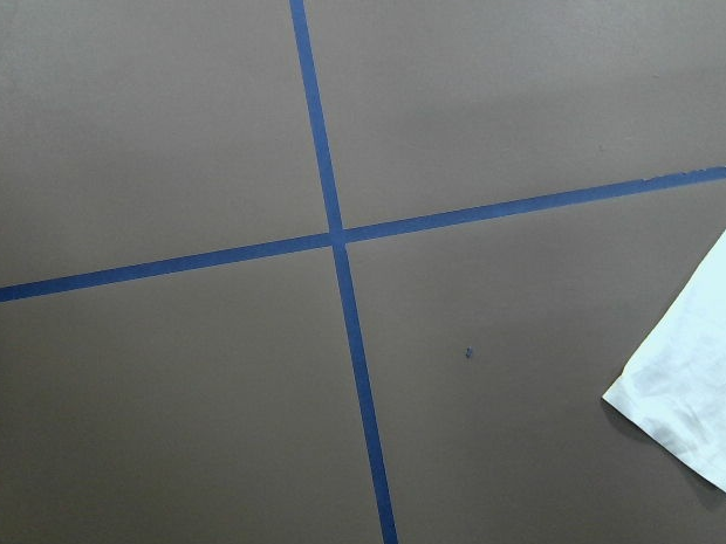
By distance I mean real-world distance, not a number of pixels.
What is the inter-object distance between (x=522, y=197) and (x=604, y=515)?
0.24m

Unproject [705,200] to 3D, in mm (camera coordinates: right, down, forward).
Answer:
(256, -53, 408)

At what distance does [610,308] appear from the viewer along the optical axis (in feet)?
1.31

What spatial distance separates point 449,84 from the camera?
403 millimetres

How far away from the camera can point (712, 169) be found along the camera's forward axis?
41.0 cm

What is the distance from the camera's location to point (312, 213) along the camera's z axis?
39.3 centimetres

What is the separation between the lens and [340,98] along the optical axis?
15.69 inches

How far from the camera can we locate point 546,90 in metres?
0.41

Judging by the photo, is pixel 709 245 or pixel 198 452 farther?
pixel 709 245

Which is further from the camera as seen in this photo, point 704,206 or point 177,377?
point 704,206

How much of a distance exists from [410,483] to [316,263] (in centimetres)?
17.0

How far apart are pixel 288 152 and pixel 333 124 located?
0.04 metres

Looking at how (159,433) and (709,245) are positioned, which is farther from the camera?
(709,245)

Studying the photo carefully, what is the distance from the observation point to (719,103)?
413 millimetres

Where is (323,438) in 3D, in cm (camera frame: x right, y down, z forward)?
(-2.8, 11.8, 38.5)

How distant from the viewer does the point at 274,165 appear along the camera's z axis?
1.291 feet

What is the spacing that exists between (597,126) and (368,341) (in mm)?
233

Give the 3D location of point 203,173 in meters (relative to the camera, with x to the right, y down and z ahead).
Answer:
(-0.115, -0.071, 0.390)

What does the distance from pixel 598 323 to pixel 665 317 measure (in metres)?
0.05

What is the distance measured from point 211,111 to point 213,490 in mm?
269

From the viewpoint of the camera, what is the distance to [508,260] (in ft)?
1.31
